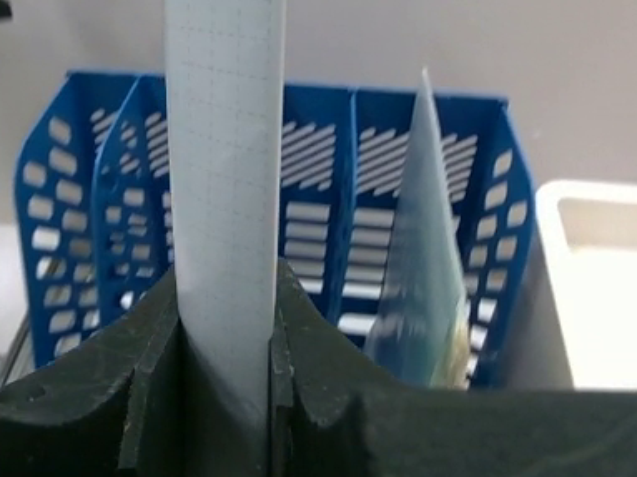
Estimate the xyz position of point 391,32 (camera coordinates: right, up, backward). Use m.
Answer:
(0.069, 0.196, -0.614)

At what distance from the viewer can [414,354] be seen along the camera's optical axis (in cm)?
34.0

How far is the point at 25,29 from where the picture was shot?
60.0cm

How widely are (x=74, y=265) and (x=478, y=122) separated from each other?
30.6 cm

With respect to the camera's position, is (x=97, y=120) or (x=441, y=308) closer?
(x=441, y=308)

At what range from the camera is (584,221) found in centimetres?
43.1

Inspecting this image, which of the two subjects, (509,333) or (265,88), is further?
(509,333)

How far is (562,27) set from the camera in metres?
0.61

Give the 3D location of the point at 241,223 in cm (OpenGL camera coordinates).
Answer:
(-1.0, 0.2, -8.8)

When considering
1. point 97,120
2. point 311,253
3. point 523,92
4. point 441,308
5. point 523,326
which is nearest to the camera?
point 441,308

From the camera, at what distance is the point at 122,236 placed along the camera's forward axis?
0.45m

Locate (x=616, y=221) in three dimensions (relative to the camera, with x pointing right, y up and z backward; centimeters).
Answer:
(18.7, 1.1, -42.9)

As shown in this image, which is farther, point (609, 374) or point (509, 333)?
point (509, 333)

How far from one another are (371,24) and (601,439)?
61.2 centimetres

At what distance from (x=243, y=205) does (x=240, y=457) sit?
4.2 cm

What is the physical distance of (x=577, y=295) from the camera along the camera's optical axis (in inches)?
14.91

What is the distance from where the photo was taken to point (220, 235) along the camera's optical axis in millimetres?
89

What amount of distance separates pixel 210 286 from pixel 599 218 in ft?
1.27

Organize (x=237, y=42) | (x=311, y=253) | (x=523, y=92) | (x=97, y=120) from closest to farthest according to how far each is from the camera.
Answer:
(x=237, y=42), (x=97, y=120), (x=311, y=253), (x=523, y=92)

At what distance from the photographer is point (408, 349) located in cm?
35.9

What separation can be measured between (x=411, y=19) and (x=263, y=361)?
56.4cm

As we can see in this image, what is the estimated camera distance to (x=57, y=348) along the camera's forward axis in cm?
46.6

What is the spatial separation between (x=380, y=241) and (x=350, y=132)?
14.0cm
